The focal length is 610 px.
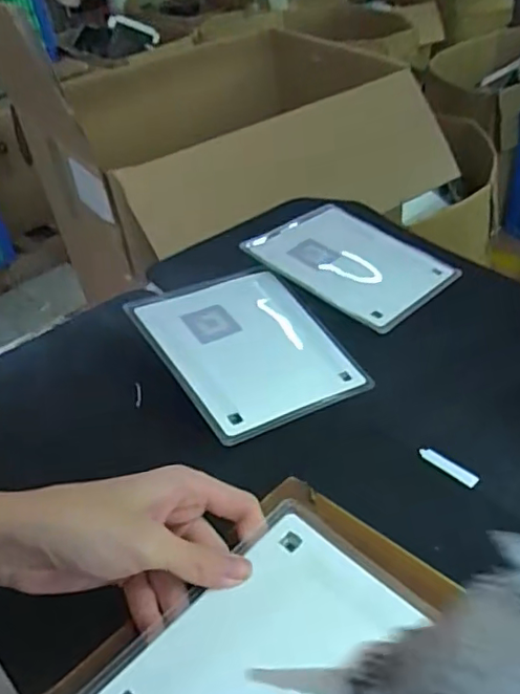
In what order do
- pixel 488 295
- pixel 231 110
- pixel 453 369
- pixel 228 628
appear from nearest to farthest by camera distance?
pixel 228 628
pixel 453 369
pixel 488 295
pixel 231 110

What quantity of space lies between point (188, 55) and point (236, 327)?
76.0 centimetres

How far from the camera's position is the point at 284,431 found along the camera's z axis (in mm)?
471

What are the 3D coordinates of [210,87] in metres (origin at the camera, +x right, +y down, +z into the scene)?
(-0.084, -0.453, 1.128)

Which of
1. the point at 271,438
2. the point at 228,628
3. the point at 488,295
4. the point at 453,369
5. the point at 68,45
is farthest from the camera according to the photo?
the point at 68,45

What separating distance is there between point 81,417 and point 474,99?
1464 mm

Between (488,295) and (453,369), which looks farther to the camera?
(488,295)

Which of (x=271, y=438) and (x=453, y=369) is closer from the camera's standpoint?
(x=271, y=438)

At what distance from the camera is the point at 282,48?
1100 mm

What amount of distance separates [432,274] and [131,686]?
458 mm

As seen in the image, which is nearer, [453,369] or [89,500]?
[89,500]

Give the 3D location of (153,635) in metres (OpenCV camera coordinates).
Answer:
(-0.053, 0.145, 0.303)

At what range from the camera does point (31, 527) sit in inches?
11.50

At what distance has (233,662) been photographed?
0.294 metres

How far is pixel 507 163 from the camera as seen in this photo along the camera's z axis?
1.718m

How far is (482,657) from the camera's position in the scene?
0.452 ft

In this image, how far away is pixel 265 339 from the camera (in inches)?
21.05

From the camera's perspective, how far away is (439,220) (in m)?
1.263

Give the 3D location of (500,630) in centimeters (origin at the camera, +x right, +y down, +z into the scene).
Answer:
(5.8, 6.9, 14.0)

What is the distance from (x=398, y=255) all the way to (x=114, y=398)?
0.318 metres

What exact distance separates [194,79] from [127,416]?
747 mm

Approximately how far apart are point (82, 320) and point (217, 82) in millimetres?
650

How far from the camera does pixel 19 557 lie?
29.8cm
